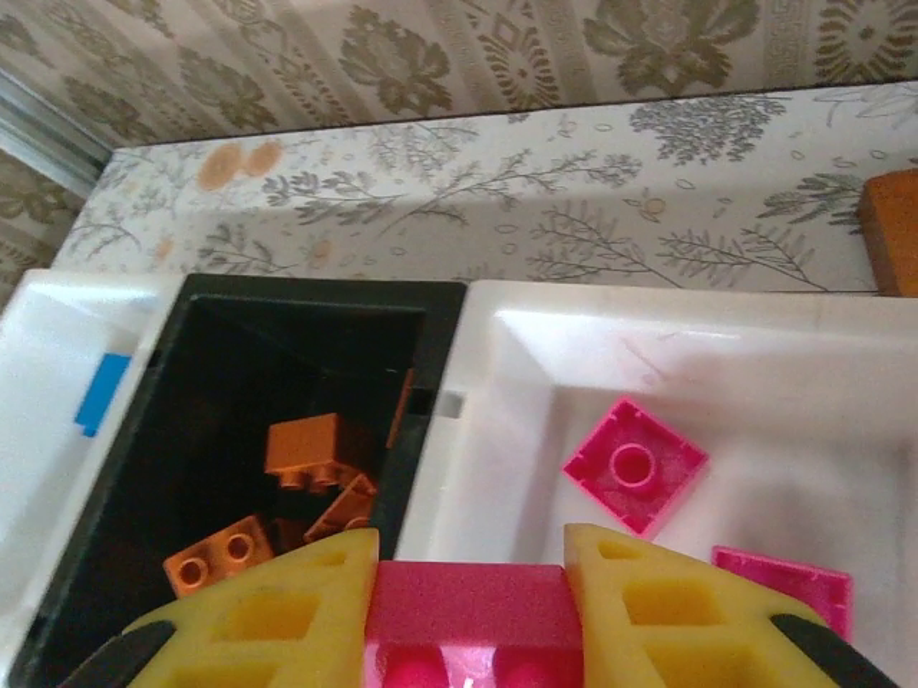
Operator: Is the pink brick at (448, 624) farther from the camera than the pink lego at (633, 465)? Answer farther if so, closer if not.
Robot: Closer.
Operator: The pink brick at (448, 624) is the destination. Which way should the pink lego at (633, 465) be pushed: left or right?
Robot: Left.
Operator: Do you think the pink lego at (633, 465) is narrow enough for the gripper fingers if they open to 6 centimeters? True or false?
Robot: True.
